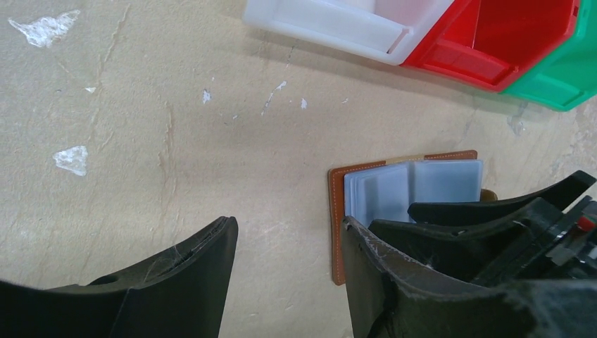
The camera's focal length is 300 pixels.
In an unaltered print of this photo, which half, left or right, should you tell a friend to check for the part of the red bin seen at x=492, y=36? Right
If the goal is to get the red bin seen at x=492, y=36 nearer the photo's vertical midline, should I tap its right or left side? Right
